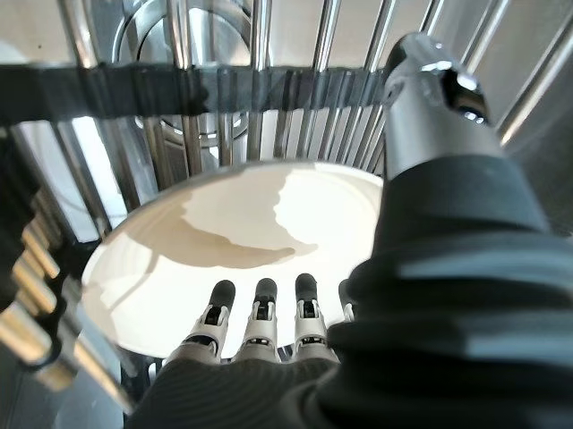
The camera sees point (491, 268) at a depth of 2 in.
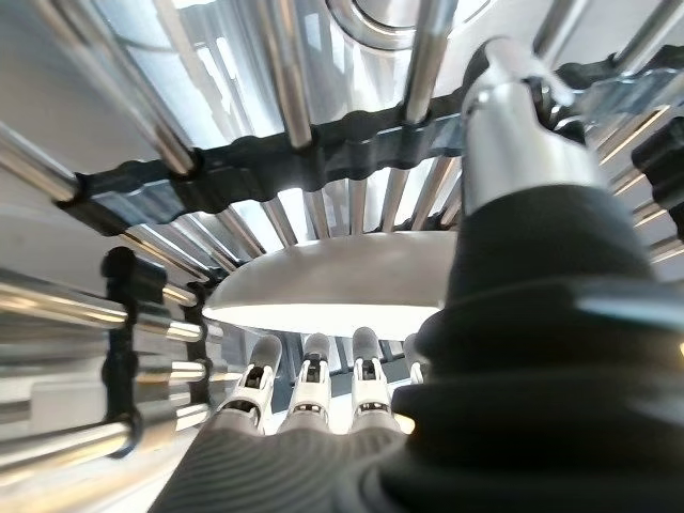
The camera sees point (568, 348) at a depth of 2 in.
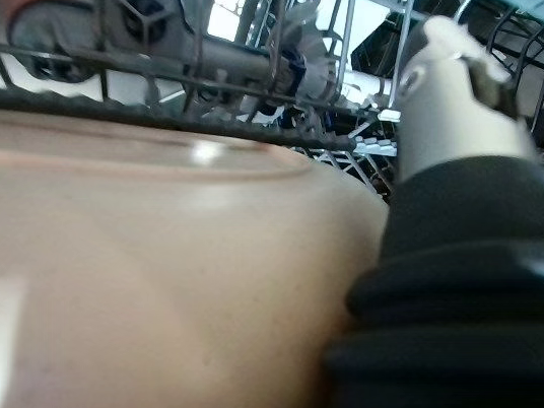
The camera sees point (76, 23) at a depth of 5 in.
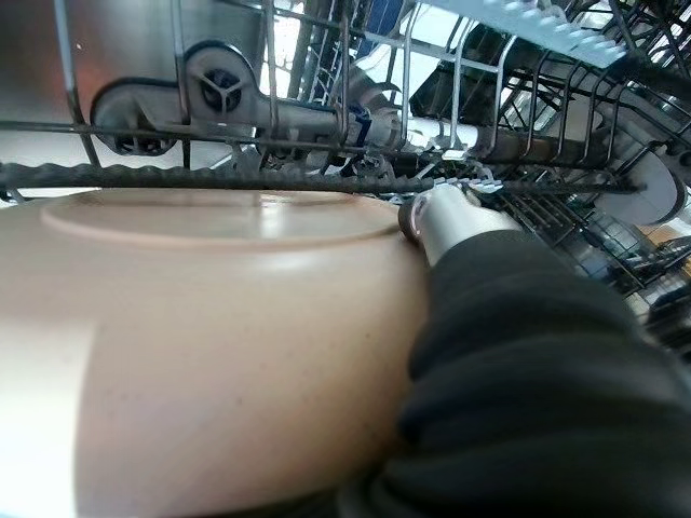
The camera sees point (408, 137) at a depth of 8 in.
